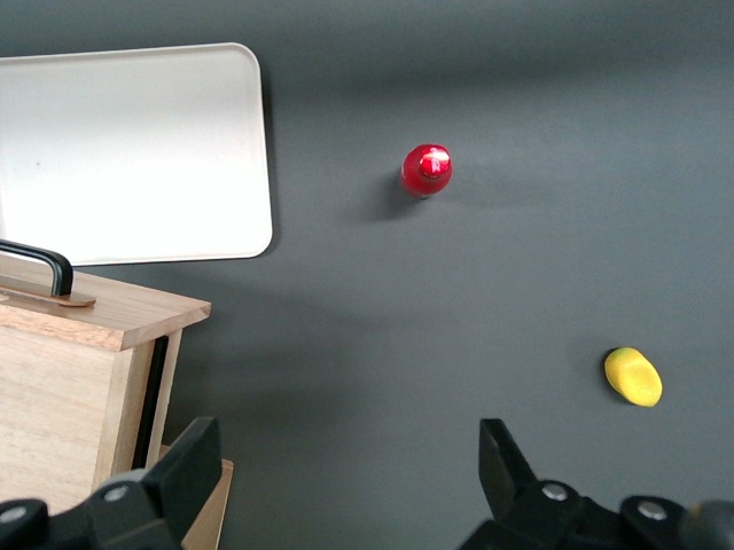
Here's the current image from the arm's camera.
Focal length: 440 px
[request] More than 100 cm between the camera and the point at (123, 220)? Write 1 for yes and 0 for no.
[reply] 0
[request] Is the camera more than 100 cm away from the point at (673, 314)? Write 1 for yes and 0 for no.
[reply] 0
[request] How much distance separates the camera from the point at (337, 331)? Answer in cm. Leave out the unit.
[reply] 60.1
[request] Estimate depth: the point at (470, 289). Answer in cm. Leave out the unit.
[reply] 59.0
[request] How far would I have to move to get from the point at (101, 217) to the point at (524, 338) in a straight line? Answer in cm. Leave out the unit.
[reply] 59.1
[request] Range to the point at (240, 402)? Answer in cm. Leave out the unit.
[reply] 61.7
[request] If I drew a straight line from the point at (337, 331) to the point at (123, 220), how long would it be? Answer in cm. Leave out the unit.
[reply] 32.3
